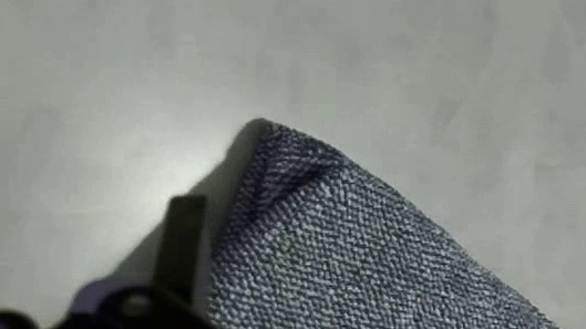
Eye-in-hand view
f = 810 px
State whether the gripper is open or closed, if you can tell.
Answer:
Can't tell from this view.
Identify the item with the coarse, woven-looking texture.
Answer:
It is a piece of textured cloth, possibly a towel.
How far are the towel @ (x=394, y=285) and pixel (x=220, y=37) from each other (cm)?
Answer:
13.6 centimetres
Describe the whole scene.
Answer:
A piece of dark bluish-grey textured fabric lies on a pale, smooth surface, with one corner pointing up and a fold near its tip. Dark parts, probably of the gripper, show at the lower left, and a bright glare falls on the surface beside the fabric.
